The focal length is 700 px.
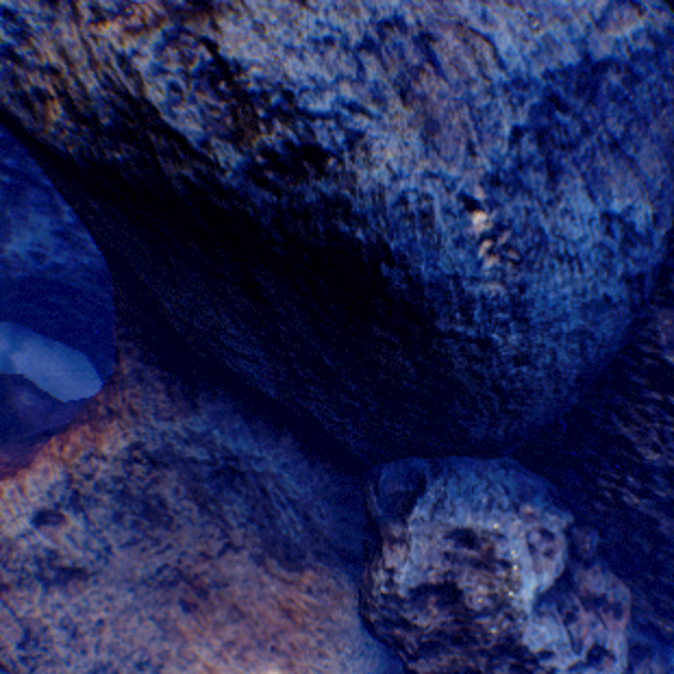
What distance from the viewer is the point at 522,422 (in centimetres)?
305

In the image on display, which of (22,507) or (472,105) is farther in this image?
(22,507)

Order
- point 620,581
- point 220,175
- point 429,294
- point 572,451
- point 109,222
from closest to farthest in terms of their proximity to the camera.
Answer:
1. point 220,175
2. point 429,294
3. point 109,222
4. point 572,451
5. point 620,581

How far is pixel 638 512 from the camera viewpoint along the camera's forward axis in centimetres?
318

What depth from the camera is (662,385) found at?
290 centimetres

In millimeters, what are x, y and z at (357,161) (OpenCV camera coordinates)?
(67, -495, 2053)

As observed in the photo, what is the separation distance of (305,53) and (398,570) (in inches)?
85.1

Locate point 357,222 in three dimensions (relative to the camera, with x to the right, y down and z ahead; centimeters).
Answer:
(7, -34, 216)

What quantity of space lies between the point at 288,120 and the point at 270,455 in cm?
189

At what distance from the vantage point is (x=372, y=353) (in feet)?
8.52

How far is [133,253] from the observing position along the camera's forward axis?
2.75 m

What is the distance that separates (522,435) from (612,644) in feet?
3.75

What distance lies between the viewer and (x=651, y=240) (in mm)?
2639

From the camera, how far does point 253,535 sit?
361 cm

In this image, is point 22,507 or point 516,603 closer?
point 516,603

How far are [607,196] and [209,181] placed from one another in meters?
1.39

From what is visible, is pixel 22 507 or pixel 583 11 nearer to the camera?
pixel 583 11

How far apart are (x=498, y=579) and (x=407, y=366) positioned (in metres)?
1.15

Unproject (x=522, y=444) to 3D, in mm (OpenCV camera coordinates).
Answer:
(941, 549, 3406)

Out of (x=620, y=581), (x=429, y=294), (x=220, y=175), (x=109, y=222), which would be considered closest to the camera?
(x=220, y=175)

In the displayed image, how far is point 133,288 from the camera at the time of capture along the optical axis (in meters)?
3.03

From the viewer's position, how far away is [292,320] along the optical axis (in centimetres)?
261

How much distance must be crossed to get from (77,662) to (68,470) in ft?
2.91
